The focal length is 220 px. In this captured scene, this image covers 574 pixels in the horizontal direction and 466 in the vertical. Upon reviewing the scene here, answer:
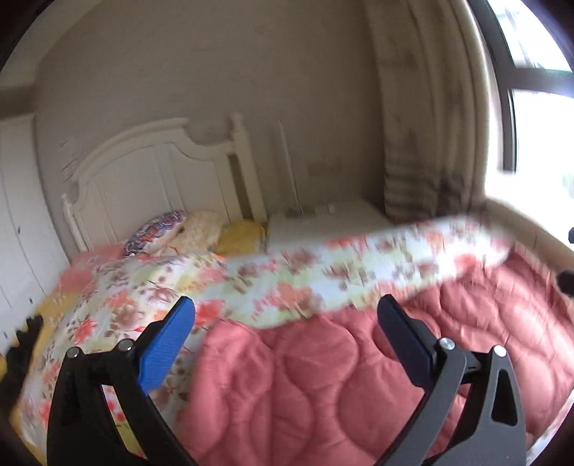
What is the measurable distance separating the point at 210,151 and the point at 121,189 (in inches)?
25.37

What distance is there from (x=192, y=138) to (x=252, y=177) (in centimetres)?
39.7

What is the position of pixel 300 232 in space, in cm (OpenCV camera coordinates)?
(6.2, -1.2, 94.0)

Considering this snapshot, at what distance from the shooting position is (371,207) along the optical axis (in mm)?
1032

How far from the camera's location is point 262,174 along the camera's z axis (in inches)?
43.92

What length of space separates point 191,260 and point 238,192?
2.262 feet

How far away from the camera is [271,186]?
114.4cm

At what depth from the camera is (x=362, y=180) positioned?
1147 millimetres

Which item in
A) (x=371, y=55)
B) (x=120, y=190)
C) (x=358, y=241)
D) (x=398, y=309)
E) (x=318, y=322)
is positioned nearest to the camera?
(x=398, y=309)

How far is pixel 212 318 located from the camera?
1.187 ft

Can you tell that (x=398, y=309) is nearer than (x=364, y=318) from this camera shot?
Yes

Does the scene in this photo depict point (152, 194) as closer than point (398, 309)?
No

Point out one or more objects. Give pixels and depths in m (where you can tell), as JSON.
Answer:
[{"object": "headboard", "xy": [158, 179], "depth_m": 1.067}, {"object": "curtain", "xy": [423, 136], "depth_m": 0.698}, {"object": "bed", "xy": [47, 315]}, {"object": "quilt", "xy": [323, 376]}, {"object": "white wardrobe", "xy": [22, 222]}, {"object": "white bedside table", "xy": [323, 226], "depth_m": 0.951}]

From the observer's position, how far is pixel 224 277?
469 mm

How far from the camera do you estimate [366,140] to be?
1.055 metres

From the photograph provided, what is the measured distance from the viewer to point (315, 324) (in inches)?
10.31

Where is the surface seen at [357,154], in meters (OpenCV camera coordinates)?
(0.382, -0.432, 1.087)

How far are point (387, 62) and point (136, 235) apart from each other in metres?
1.427
